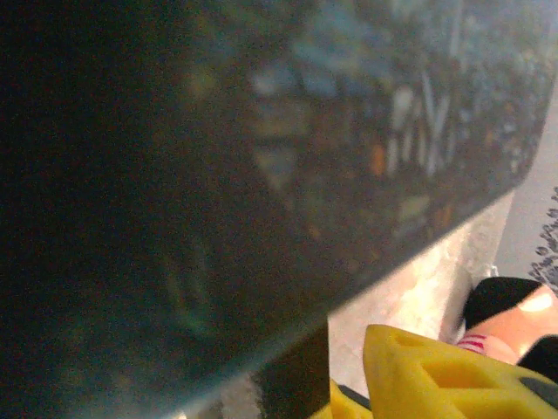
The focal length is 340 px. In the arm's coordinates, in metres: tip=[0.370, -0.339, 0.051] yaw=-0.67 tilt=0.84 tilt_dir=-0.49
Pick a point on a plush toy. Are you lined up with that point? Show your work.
Plush toy: pixel (510, 316)
Spot straight below the gripper: (199, 290)
Error right in the image ≈ 0.337 m
Error up in the image ≈ -0.154 m
Image right, in the arm's axes = (cos(yaw), sin(yaw)) = (cos(-0.67), sin(-0.67)) = (0.784, -0.621)
Image up, in the arm's axes = (-sin(yaw), cos(yaw)) = (0.621, 0.784)
Move = error right × image right + error up × image up = 0.337 × (0.784, -0.621) + (-0.154) × (0.621, 0.784) = (0.169, -0.330) m
Goal = tip + move = (0.370, -0.339) + (0.169, -0.330) = (0.539, -0.669) m
Distance to move = √(0.169² + (-0.330)²) = 0.371 m
Lined up (within 0.02 m)? 0.371 ≥ 0.02, so no
